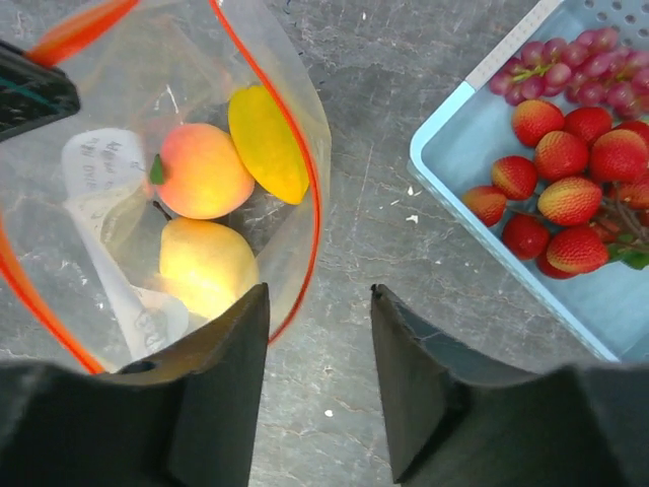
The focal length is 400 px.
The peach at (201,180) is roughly 68 mm across.
